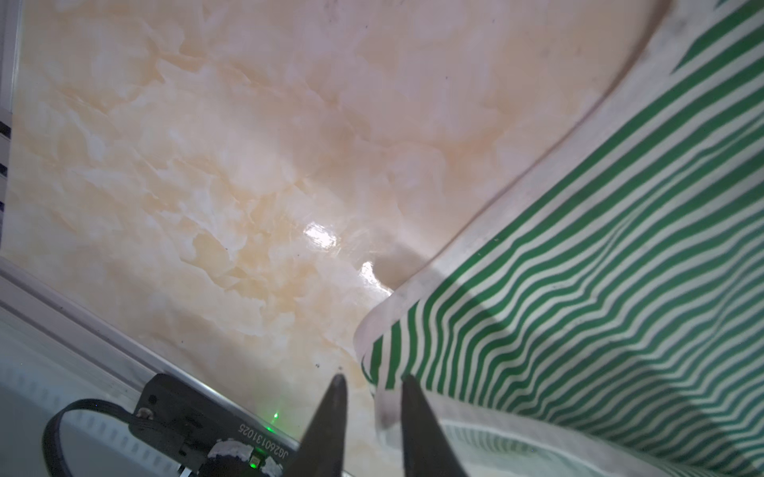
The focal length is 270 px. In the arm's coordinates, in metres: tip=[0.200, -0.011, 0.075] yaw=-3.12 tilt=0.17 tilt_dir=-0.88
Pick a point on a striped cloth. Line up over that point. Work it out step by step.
Striped cloth: pixel (593, 326)
Going straight down, the gripper lands at: (384, 286)
Gap right in the image ≈ 0.119 m
Gap up in the image ≈ -0.015 m
Image right, in the arm's axes = (cos(yaw), sin(yaw)) = (cos(-3.12), sin(-3.12)) = (-1.000, -0.022)
Image up, in the arm's axes = (-sin(yaw), cos(yaw)) = (0.022, -1.000)
Move = gap right × image right + gap up × image up = 0.119 × (-1.000, -0.022) + (-0.015) × (0.022, -1.000) = (-0.119, 0.012) m
New position = tip + move = (0.200, -0.011) + (-0.119, 0.012) = (0.081, 0.001) m
Distance to move = √((-0.119)² + 0.012²) = 0.120 m
Lined up to begin with (within 0.02 m)? 0.120 ≥ 0.02, so no
